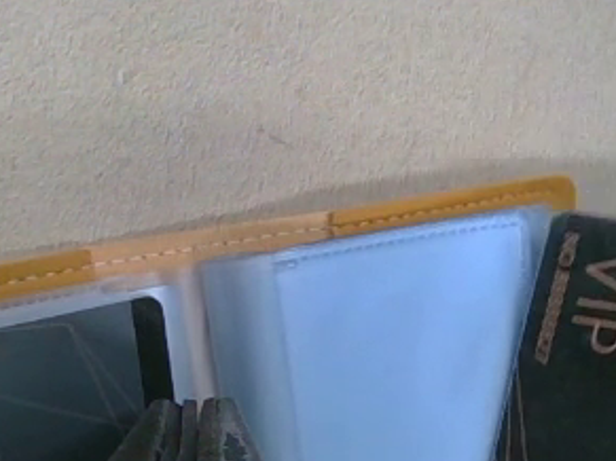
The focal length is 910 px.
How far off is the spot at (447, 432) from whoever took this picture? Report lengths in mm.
I'd estimate 172 mm.
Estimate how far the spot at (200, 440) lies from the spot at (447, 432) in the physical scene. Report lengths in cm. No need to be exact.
It comes to 7 cm.
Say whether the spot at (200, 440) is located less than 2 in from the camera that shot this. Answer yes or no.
No.
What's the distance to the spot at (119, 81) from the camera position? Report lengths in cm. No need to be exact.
Depth: 15 cm.
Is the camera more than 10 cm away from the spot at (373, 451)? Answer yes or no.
Yes.
